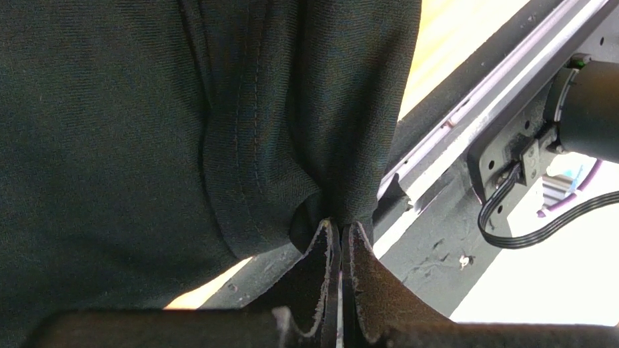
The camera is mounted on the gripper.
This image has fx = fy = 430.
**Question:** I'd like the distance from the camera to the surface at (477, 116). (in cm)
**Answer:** 25.4 centimetres

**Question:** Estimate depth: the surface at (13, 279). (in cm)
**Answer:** 13.3 centimetres

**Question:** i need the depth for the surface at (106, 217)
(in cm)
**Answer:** 14.2 centimetres

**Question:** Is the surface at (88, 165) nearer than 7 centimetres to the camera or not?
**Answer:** No

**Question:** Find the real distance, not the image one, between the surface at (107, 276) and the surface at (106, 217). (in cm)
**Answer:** 2.2 centimetres

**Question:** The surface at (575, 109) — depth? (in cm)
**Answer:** 26.1 centimetres

